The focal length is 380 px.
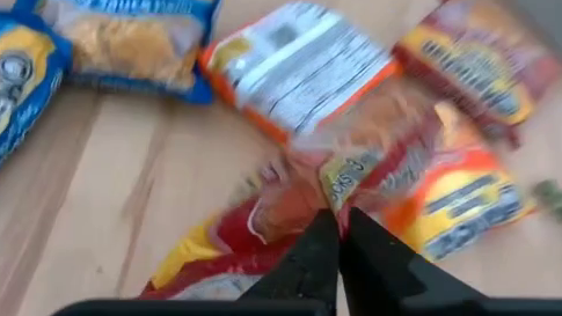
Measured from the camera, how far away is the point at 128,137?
0.253m

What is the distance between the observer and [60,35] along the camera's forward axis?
23.9cm

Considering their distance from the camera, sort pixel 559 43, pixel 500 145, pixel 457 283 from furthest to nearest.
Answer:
pixel 559 43, pixel 500 145, pixel 457 283

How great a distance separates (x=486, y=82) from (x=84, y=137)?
1.015 ft

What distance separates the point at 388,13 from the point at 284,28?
0.456 feet

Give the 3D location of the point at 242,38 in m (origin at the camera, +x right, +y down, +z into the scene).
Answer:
(-0.027, -0.086, 0.272)

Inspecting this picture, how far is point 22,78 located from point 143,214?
0.106 m

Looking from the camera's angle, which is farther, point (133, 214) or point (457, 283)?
point (133, 214)

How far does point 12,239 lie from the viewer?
0.696ft

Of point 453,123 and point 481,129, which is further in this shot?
point 481,129

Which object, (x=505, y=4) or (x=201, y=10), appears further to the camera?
(x=505, y=4)

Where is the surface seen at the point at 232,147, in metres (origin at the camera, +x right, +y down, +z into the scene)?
(-0.034, -0.007, 0.265)

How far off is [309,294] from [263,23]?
256mm

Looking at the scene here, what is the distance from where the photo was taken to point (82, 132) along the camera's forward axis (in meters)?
0.248

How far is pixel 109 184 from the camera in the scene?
0.236 meters

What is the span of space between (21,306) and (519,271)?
0.318 metres

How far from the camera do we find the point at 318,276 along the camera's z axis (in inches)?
2.55

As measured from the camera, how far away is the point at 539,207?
29.6 centimetres

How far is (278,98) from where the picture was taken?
0.820 ft

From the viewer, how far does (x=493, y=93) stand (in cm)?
30.3

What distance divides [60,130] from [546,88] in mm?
387

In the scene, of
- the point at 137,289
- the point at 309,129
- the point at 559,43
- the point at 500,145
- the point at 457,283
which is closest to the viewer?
the point at 457,283

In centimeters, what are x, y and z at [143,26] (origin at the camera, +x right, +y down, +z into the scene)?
(-8.7, -8.4, 24.1)
